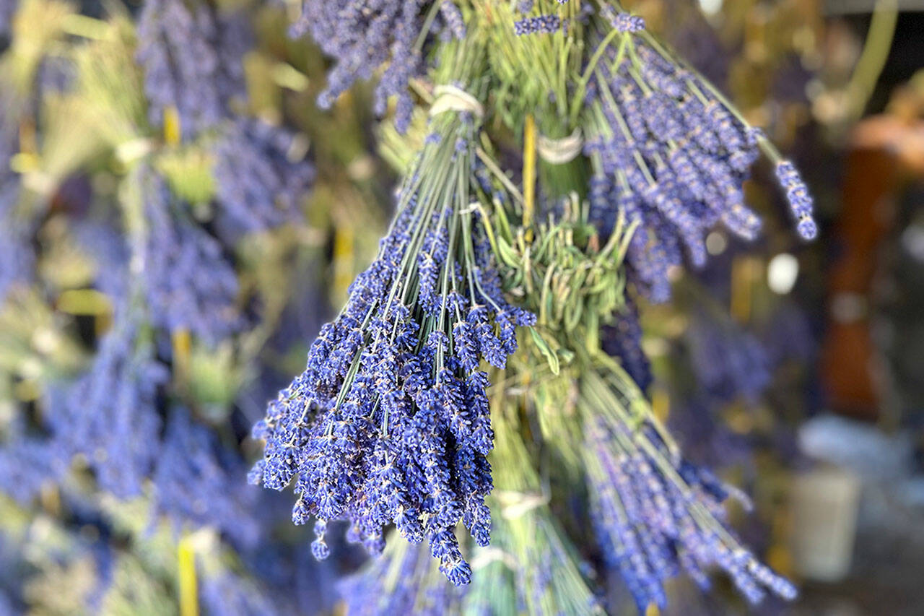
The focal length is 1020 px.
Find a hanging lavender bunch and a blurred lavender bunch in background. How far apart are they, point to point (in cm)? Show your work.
Hanging lavender bunch: pixel (406, 367), depth ~ 69.5 cm
Blurred lavender bunch in background: pixel (670, 158), depth ~ 80.9 cm
Gap in the image plane ~ 25.6 cm
Depth gap = 80.9 - 69.5 = 11.4 cm
Total distance = sqrt(gap in the image plane**2 + depth gap**2) = sqrt(25.6**2 + 11.4**2) = 28.0 cm
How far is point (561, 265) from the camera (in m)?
0.84
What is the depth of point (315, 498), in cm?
67.6
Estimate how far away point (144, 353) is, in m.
1.17
